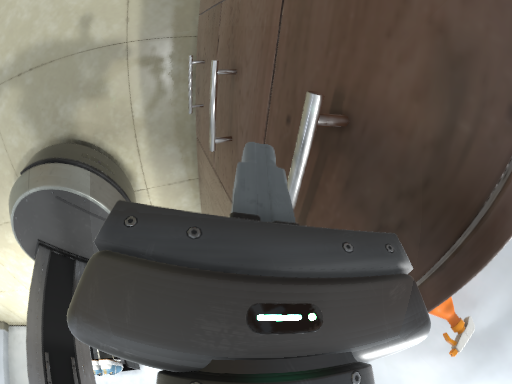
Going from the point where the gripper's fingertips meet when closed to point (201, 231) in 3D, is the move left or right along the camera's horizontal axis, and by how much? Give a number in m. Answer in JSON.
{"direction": "left", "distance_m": 0.017}

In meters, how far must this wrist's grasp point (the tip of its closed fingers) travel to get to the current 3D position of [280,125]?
0.106

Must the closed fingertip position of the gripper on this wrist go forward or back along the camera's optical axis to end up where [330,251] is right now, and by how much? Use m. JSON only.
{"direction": "back", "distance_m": 0.087}

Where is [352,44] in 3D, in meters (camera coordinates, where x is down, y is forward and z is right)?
(-0.112, 0.121, 0.073)

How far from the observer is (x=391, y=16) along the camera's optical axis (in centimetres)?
8.4

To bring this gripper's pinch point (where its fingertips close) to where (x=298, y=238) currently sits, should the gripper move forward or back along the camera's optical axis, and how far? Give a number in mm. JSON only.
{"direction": "back", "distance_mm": 85}

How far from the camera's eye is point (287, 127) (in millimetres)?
227

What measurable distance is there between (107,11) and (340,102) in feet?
2.471

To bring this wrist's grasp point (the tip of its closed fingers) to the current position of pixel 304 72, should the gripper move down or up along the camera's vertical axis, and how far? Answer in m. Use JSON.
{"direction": "up", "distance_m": 0.089}

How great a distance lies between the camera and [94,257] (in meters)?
0.044

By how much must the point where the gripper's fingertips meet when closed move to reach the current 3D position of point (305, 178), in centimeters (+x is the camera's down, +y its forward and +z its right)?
(1.2, 6.7, 5.1)

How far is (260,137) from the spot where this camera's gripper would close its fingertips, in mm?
148

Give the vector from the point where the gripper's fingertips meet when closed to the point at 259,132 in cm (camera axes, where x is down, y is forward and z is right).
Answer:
(-5.7, 13.9, 0.4)

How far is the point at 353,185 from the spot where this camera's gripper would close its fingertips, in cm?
8.2

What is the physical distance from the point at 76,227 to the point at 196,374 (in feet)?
2.470

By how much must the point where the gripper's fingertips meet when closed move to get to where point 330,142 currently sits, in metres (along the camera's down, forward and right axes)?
(-0.017, 0.023, 0.064)

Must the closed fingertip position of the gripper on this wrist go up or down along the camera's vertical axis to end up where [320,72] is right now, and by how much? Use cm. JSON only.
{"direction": "up", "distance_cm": 7.9}

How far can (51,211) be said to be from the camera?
0.434m

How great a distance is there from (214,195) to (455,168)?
0.597 metres

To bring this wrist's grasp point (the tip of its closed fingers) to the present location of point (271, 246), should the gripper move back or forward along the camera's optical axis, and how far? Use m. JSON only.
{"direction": "back", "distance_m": 0.089}
